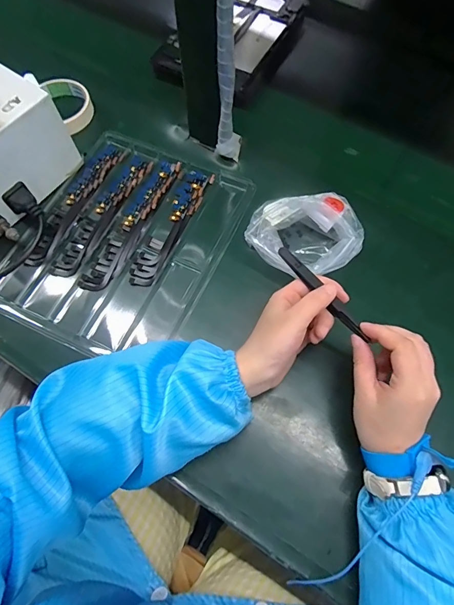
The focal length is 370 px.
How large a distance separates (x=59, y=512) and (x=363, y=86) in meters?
1.03

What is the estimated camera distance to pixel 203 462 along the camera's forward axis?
1.153 feet

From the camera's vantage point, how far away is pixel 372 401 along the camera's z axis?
11.96 inches

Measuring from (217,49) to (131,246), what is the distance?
0.22 meters

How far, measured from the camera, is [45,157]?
0.43m

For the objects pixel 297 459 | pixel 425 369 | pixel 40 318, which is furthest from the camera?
pixel 40 318

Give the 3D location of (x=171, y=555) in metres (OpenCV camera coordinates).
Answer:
(-0.076, 0.351, 0.517)

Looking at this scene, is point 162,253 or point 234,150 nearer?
point 162,253

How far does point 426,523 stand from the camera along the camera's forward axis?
282 mm

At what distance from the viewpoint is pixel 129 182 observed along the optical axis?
0.47m

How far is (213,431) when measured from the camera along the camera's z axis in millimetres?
316

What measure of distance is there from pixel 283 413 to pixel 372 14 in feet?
2.87

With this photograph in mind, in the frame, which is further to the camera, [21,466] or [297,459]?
[297,459]

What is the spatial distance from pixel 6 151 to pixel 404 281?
46.7cm

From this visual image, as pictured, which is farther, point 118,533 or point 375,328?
point 118,533

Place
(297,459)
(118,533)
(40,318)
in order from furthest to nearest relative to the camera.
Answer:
(118,533) > (40,318) > (297,459)

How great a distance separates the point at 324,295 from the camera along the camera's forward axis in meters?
0.32

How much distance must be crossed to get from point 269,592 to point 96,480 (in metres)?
0.32

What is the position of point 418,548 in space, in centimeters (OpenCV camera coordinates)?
(14.0, 17.9, 27.1)

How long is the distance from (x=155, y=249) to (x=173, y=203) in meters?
0.07

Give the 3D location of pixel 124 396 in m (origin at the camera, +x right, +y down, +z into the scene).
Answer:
(-0.086, 0.079, 0.311)

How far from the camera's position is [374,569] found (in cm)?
28.9

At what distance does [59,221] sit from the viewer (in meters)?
0.45
